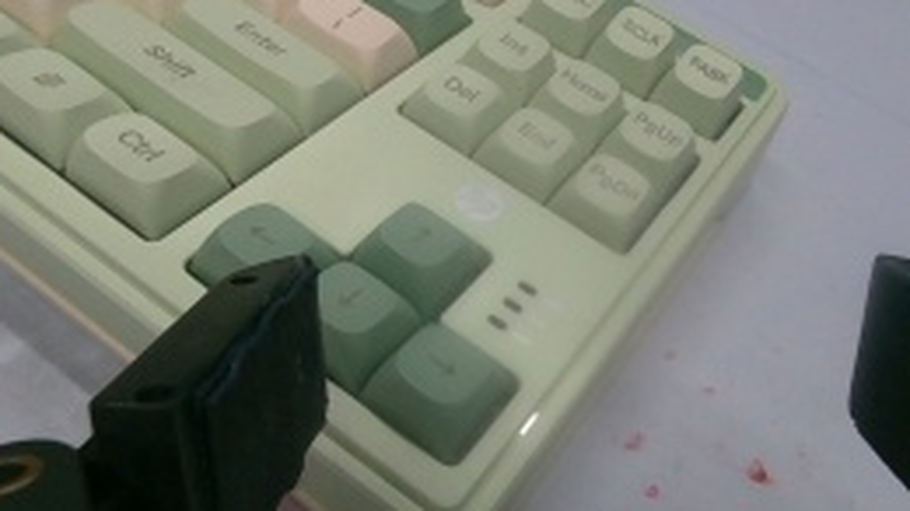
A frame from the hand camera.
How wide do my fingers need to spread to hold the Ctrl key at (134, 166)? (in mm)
23 mm
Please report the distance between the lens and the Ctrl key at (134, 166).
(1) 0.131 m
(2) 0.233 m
(1) 0.131 m
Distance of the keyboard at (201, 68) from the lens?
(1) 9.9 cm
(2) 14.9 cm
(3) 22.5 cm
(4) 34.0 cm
(2) 14.9 cm
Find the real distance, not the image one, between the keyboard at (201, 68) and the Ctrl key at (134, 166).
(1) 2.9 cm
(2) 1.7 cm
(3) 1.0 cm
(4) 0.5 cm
(1) 2.9 cm
